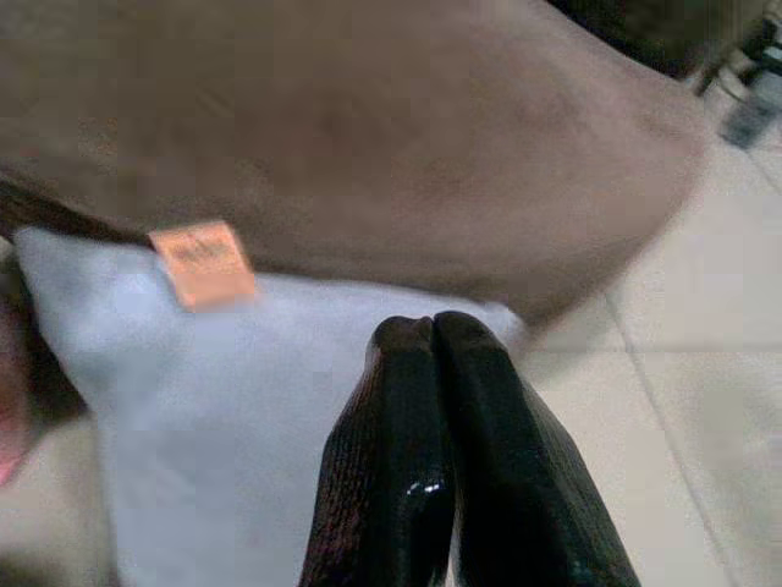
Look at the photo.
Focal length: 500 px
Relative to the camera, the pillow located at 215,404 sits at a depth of 10.7 inches.
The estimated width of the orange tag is 1.6 inches.
